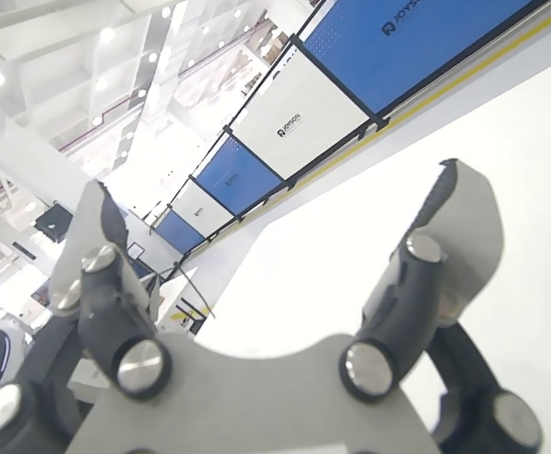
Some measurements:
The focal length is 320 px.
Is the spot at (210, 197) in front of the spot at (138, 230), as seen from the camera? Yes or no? yes
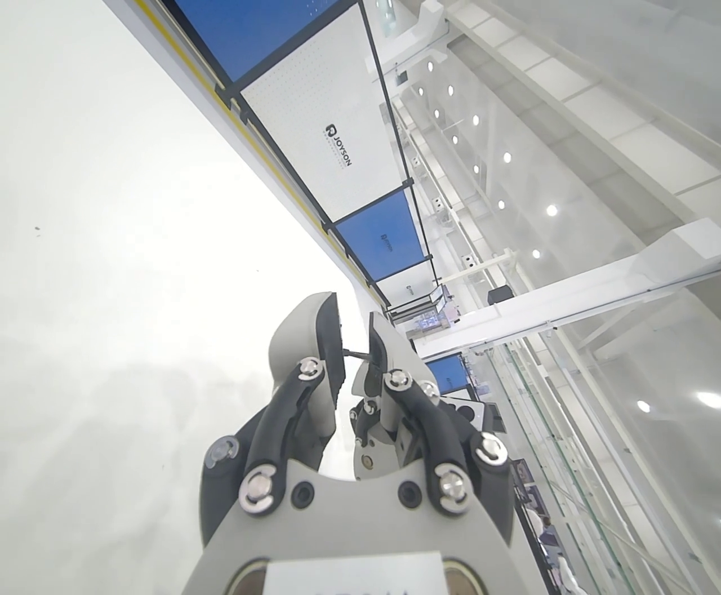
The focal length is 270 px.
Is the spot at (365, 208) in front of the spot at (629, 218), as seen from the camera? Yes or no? yes
